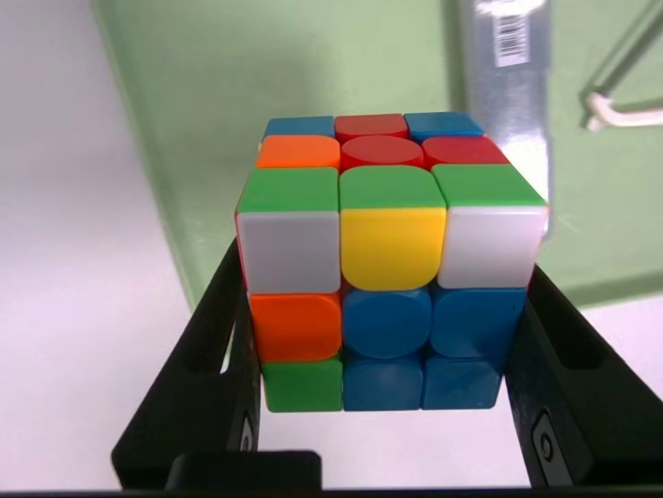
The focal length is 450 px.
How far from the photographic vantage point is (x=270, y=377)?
10.9cm

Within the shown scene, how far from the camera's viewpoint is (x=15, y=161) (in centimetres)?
21.2

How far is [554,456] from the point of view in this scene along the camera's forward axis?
0.258 ft

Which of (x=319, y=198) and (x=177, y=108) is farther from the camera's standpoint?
(x=177, y=108)

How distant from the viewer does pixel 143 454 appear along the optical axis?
0.222 feet

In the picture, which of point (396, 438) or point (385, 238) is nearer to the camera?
point (385, 238)

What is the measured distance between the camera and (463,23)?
186mm

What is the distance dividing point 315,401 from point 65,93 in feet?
0.603

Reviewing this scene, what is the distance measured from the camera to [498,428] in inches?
10.53

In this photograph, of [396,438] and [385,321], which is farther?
[396,438]

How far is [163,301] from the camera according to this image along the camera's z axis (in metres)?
0.236

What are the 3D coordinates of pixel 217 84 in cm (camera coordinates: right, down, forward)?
(-5.1, -7.4, 20.1)

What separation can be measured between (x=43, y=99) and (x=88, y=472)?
21.5cm

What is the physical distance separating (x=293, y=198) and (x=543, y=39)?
0.155 meters

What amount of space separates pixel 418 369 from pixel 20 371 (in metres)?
0.242

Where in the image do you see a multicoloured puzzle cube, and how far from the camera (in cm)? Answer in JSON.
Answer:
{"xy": [386, 234], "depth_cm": 8.8}

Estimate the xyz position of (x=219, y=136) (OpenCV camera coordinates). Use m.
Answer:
(-0.052, -0.052, 0.208)

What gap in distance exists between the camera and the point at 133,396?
0.834ft
